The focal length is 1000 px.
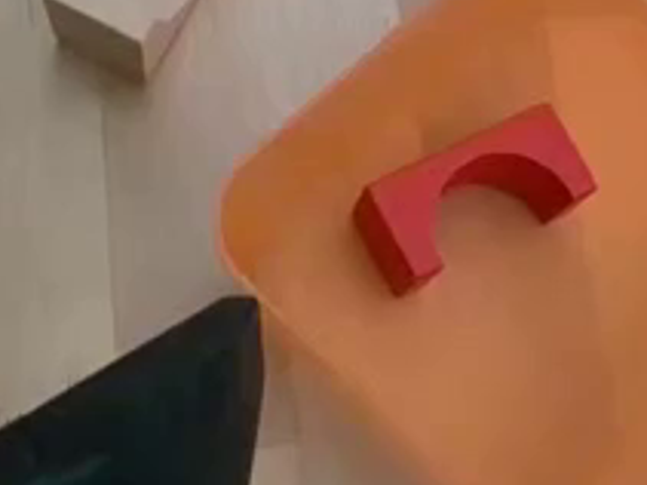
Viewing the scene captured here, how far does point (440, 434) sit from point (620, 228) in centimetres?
8.7

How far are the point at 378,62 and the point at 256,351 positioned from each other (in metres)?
0.155

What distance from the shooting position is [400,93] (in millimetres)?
301

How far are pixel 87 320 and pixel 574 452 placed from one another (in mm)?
143

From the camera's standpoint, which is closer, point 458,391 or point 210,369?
point 210,369

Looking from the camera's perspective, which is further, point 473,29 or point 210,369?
point 473,29

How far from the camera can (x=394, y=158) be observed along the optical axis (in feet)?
0.996

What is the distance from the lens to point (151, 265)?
28.9 cm

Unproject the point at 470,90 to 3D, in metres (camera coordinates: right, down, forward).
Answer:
(0.047, -0.048, 0.313)

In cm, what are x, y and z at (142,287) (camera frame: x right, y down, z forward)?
(-5.0, 1.2, 28.7)

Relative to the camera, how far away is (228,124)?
0.301m

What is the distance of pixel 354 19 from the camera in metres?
0.314

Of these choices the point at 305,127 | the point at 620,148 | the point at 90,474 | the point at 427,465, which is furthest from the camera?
the point at 620,148

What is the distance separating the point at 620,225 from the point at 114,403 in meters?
0.253

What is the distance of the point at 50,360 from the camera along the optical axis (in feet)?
0.917

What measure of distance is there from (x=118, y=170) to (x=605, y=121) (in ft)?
0.502

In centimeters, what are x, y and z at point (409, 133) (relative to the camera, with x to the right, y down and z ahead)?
(2.7, -3.4, 30.6)

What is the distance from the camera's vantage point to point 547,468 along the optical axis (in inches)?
11.28

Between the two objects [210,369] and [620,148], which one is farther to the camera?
[620,148]

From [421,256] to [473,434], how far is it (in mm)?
58

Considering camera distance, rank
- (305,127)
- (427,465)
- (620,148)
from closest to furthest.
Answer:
1. (305,127)
2. (427,465)
3. (620,148)

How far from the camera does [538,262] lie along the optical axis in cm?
30.2

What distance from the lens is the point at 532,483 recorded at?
0.285 metres
